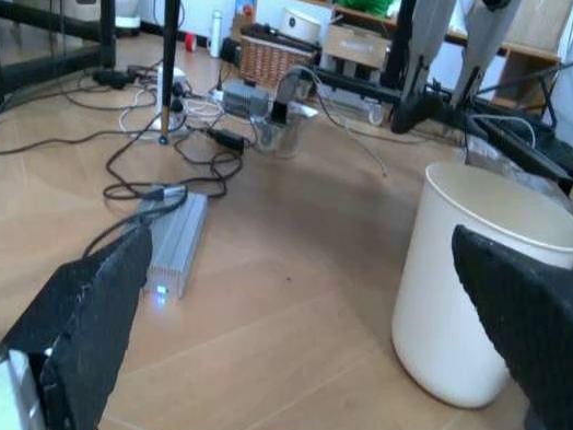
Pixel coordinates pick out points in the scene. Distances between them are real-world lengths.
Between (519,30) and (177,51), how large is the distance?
2.07 metres

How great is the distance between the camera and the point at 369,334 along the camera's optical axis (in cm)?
67.8

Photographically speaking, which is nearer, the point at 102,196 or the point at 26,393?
the point at 26,393

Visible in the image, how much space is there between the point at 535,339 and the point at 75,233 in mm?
798

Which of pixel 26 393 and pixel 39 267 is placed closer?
pixel 26 393

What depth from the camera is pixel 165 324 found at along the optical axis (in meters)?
0.58

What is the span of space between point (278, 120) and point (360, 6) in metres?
1.26

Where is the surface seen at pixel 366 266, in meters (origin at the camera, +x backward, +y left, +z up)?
(-0.855, -0.192, -0.092)

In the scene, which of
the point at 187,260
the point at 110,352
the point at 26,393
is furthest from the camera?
the point at 187,260

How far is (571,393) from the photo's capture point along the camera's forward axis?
3.14 inches

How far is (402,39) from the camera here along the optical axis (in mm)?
1817

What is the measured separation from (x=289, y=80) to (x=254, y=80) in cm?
65.0

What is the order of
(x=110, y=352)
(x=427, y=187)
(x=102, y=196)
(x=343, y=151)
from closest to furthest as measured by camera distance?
(x=110, y=352), (x=427, y=187), (x=102, y=196), (x=343, y=151)

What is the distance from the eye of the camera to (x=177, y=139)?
120.1 centimetres

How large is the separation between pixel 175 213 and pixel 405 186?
88.5 centimetres

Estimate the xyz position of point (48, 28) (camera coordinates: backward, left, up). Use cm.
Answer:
(-164.5, 115.0, 67.5)

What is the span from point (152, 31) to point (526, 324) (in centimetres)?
295.7

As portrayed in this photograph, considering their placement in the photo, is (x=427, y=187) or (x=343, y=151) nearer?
(x=427, y=187)

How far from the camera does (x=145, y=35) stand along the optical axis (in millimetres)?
2545

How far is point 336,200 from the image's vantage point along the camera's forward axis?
1.10 m

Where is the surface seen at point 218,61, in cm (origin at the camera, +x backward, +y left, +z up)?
(-233.6, 45.3, 76.1)

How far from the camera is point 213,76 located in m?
2.04

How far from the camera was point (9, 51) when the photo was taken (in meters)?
1.56
